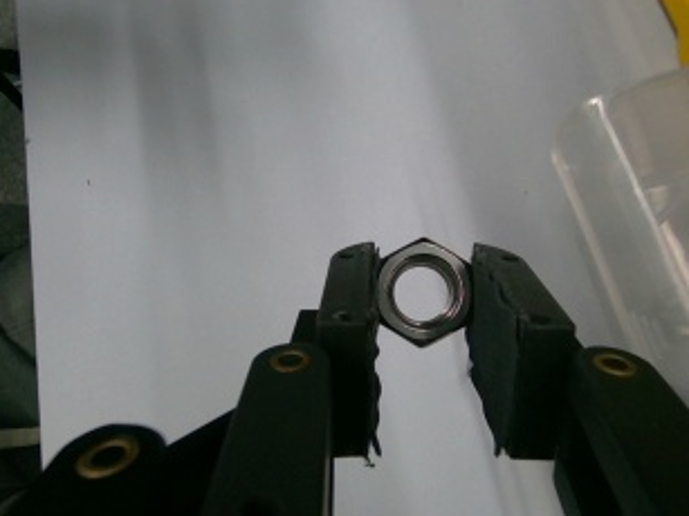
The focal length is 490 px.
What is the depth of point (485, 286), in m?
0.092
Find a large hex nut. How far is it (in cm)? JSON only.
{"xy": [425, 254], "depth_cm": 10.6}
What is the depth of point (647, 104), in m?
0.130
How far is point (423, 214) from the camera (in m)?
0.228
